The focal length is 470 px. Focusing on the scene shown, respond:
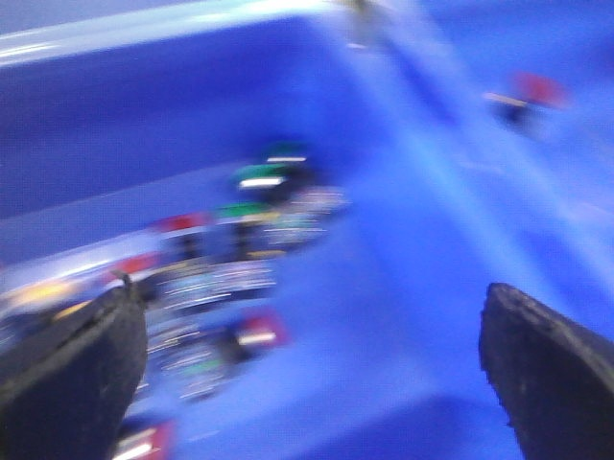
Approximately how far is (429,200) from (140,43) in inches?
8.21

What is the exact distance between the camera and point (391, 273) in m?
0.396

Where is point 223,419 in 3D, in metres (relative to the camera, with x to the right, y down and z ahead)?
(-0.062, 0.154, 0.346)

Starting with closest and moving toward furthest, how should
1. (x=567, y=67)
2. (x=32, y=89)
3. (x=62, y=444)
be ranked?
(x=62, y=444)
(x=32, y=89)
(x=567, y=67)

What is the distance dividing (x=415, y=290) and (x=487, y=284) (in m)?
0.099

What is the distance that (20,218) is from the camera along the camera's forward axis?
38.7 centimetres

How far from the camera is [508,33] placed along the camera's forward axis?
0.460 metres

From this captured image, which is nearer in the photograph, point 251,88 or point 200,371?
point 200,371

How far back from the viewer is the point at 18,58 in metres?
0.277

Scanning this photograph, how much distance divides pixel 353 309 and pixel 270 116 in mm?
182

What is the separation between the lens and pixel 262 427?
13.65 inches

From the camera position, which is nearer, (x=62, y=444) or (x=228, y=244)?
(x=62, y=444)

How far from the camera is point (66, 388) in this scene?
2.99 inches

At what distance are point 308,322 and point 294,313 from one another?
0.045ft

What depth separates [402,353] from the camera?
38.5 cm

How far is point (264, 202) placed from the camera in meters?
0.407

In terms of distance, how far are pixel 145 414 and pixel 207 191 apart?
18.9 centimetres

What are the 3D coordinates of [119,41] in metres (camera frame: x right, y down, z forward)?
(-0.117, -0.104, 0.296)

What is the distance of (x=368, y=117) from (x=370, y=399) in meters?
0.215

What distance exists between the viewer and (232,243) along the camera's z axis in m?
0.387

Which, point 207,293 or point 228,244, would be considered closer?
point 207,293

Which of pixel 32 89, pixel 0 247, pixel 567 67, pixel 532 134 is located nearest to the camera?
pixel 32 89

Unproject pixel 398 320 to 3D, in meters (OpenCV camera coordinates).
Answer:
(0.076, 0.094, 0.396)
